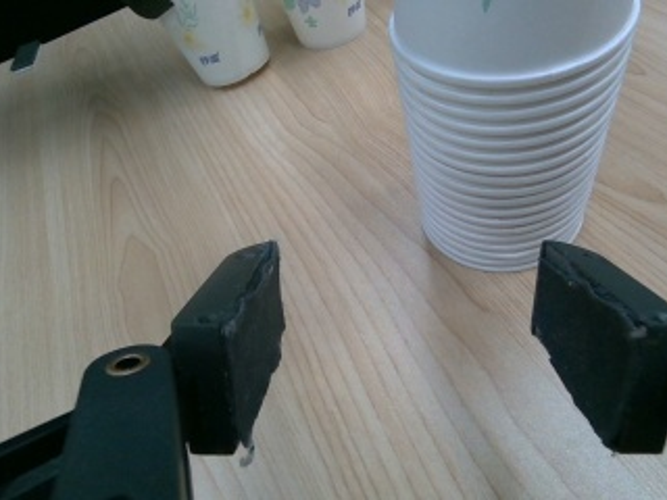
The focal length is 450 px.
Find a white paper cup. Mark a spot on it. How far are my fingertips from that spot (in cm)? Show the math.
Where the fingertips would meet: at (408, 276), depth ≈ 11.2 cm
White paper cup: at (328, 21), depth ≈ 30.6 cm
Forward = object depth - fingertip depth = 30.6 - 11.2 = 19.4 cm
Right of the fingertips ≈ -3.9 cm
Down from the fingertips ≈ -16.1 cm
Straight-line distance = sqrt(forward^2 + right^2 + down^2) = sqrt(19.4^2 + (-3.9)^2 + (-16.1)^2) = 25.5 cm
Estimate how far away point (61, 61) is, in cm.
40.1
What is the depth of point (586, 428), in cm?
15.0
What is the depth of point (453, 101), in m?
0.129
